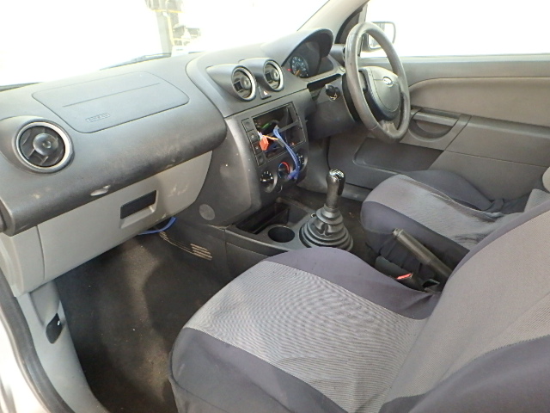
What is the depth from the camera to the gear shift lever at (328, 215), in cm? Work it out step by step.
Opposite edges: (332, 169), (332, 247)
Real size across the line of sight ≈ 21.5 cm
Size in the image = 247 - 169 = 78 px
Focal length ≈ 380 px
Depth = focal length × real size / size in the image = 380 × 21.5 / 78 = 104.7 cm
